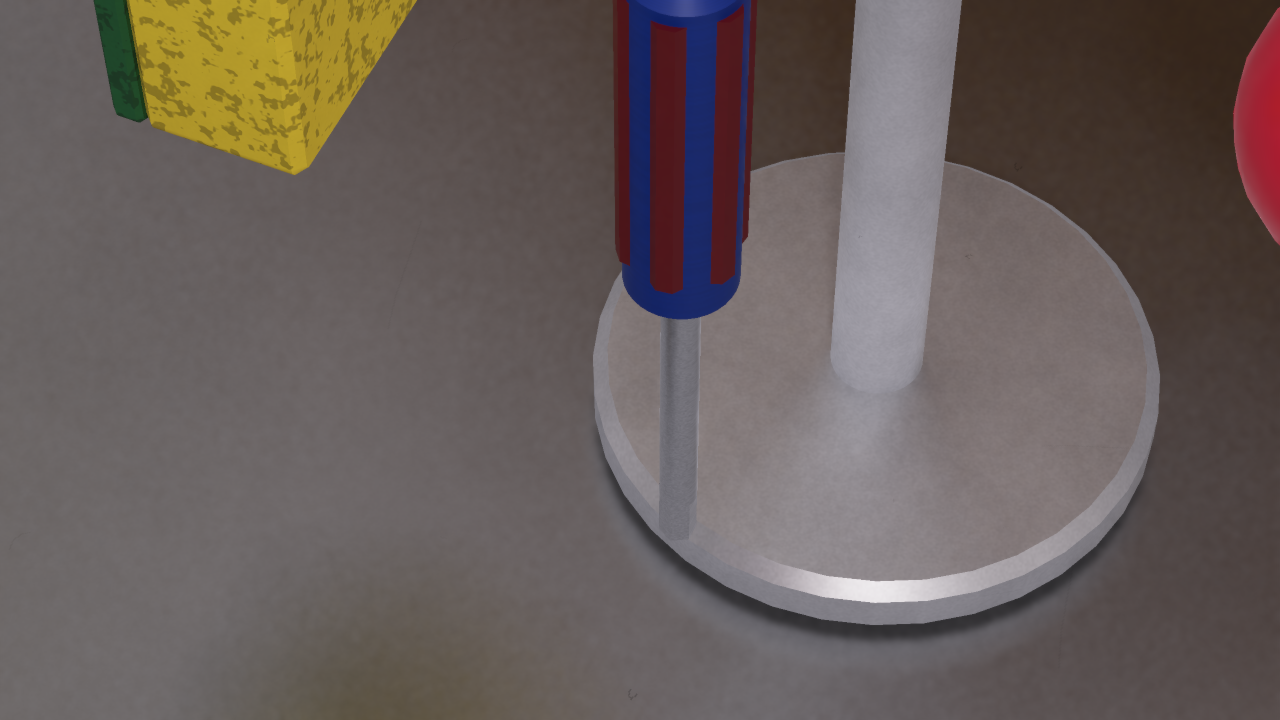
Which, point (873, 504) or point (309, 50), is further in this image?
point (873, 504)

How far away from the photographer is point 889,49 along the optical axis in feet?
1.973

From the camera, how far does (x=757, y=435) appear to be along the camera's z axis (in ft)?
2.216

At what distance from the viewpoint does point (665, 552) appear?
675 mm

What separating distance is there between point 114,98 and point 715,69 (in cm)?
17.1

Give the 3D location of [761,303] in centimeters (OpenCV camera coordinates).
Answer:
(2.5, -1.2, 69.6)

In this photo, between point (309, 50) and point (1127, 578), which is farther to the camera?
point (1127, 578)

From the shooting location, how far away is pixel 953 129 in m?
0.744

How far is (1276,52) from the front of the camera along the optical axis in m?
0.525

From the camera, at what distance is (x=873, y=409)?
679 millimetres

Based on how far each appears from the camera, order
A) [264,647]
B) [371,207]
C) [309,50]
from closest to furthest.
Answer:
1. [309,50]
2. [264,647]
3. [371,207]

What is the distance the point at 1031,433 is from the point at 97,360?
0.642 feet

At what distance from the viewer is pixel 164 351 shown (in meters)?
0.706

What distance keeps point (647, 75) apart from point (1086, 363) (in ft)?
0.848

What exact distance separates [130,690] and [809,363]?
0.152 meters

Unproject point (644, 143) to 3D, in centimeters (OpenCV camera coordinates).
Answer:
(0.1, -3.0, 45.9)

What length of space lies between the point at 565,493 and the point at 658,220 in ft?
0.726

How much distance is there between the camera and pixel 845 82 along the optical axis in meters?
0.752

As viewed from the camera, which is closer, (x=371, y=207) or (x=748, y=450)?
(x=748, y=450)

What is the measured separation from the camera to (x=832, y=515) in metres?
0.664

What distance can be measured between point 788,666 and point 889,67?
0.414ft

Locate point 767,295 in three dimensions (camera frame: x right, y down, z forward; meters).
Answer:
(0.027, -0.013, 0.697)

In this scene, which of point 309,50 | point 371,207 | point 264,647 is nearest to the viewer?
point 309,50
